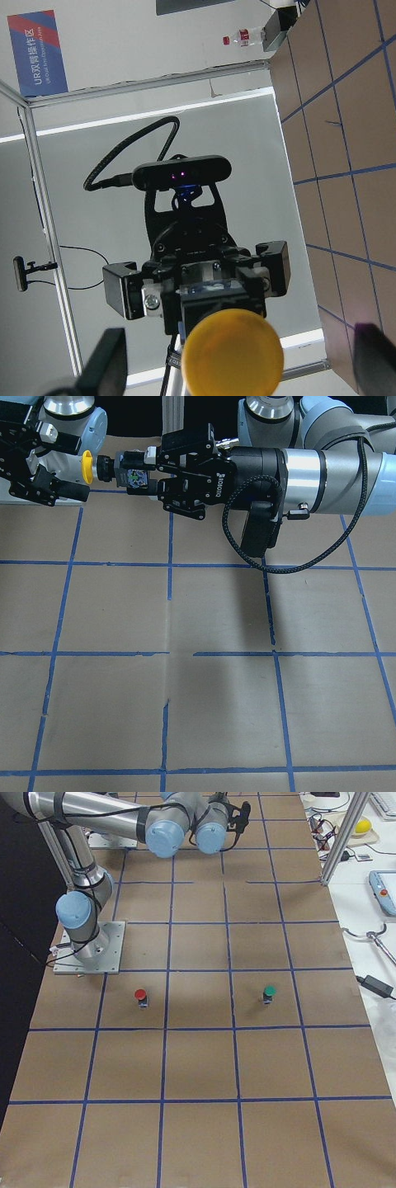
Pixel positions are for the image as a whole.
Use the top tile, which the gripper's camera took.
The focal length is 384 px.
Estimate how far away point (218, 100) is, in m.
2.585
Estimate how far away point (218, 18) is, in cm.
257.3
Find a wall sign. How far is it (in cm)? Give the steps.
Location: (37, 51)
Edges: (14, 58), (60, 50)
Size in the image = sqrt((60 - 14)**2 + (58 - 50)**2) = 47 px
True size ~ 29.7 cm
Depth = focal length * true size / size in the image = 384 * 29.7 / 47 = 242.7 cm
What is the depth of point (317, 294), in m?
1.458
